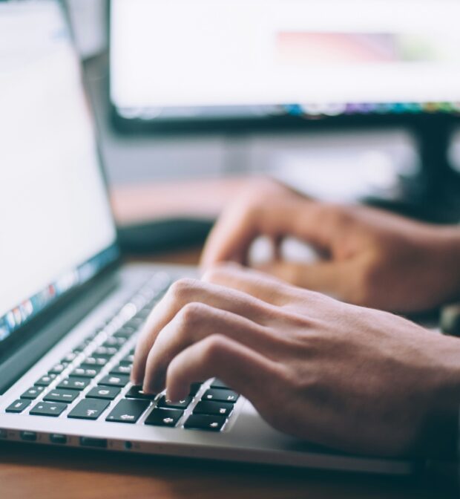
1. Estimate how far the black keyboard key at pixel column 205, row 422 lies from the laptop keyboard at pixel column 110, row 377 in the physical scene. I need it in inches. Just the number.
2.6
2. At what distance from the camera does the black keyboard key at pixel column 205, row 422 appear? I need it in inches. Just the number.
17.9
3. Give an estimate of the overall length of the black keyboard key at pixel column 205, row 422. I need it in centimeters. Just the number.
1.8
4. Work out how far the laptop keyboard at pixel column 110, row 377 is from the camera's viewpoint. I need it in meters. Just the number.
0.498
